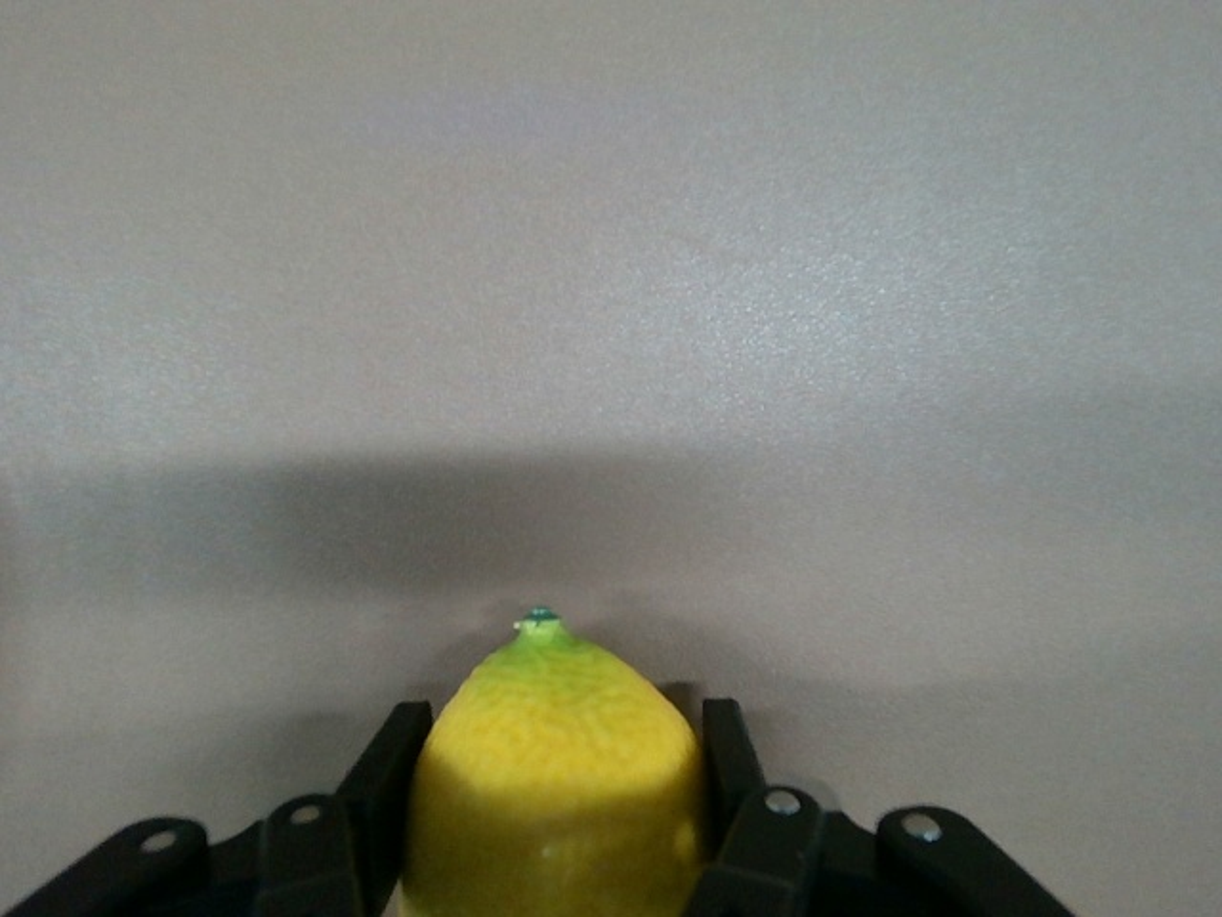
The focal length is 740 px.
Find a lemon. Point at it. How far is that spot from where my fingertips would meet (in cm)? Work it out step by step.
Where the fingertips would meet: at (566, 730), depth ≈ 16.4 cm
Lemon: at (558, 784), depth ≈ 12.1 cm
Ahead = object depth − fingertip depth = 12.1 − 16.4 = -4.3 cm
Right of the fingertips ≈ 0.1 cm
Down from the fingertips ≈ -0.7 cm
Straight-line distance = √(ahead² + right² + down²) = √((-4.3)² + 0.1² + (-0.7)²) = 4.4 cm
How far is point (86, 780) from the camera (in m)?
0.170
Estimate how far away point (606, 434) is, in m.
0.162
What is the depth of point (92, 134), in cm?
16.0
